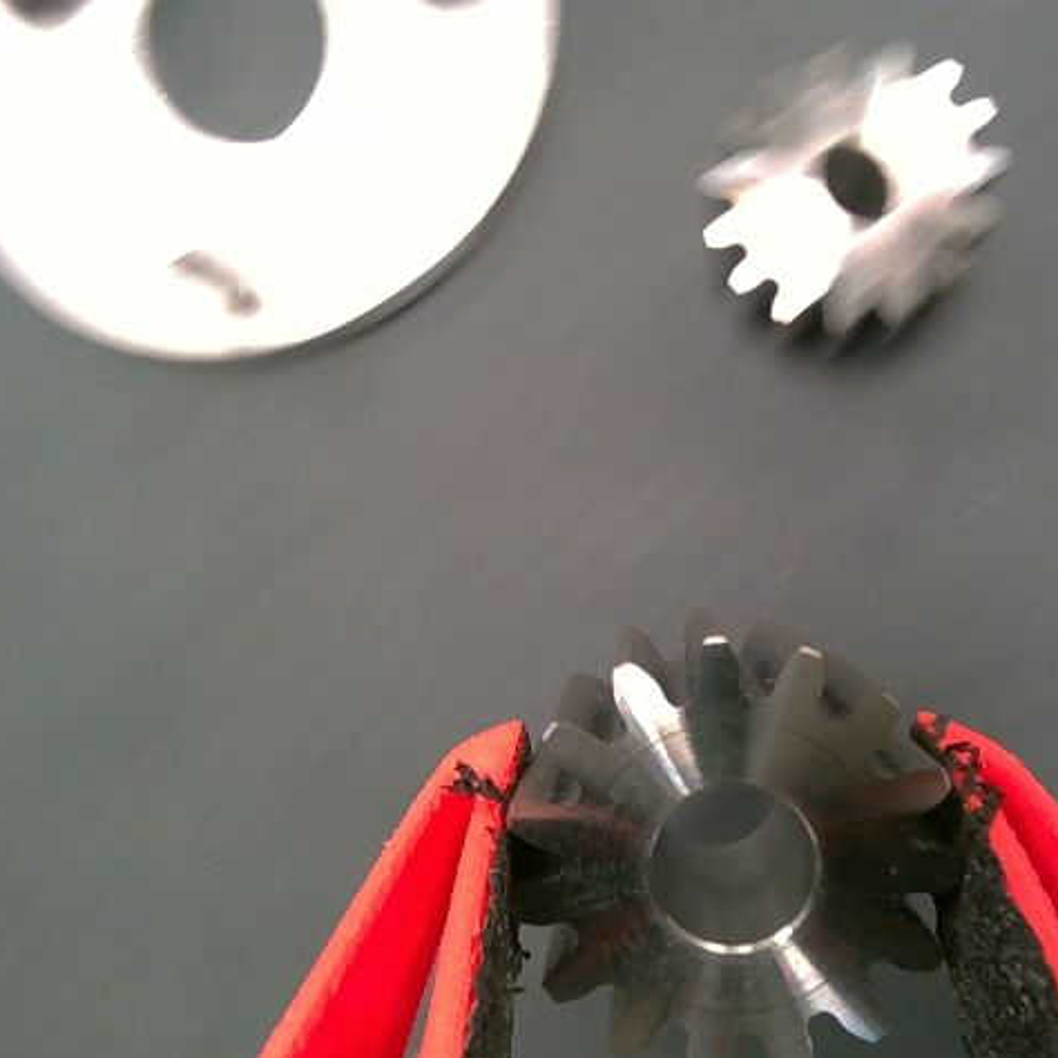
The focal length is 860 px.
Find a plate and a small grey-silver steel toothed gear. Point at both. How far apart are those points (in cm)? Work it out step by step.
Plate: at (231, 168), depth ≈ 18.8 cm
Small grey-silver steel toothed gear: at (733, 860), depth ≈ 8.0 cm
Offset in the image plane ≈ 14.9 cm
Depth offset = 18.8 - 8.0 = 10.8 cm
Total distance = sqrt(offset in the image plane^2 + depth offset^2) = sqrt(14.9^2 + 10.8^2) = 18.4 cm
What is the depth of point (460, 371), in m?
0.188
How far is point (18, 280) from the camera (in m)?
0.197
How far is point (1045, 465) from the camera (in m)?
0.175
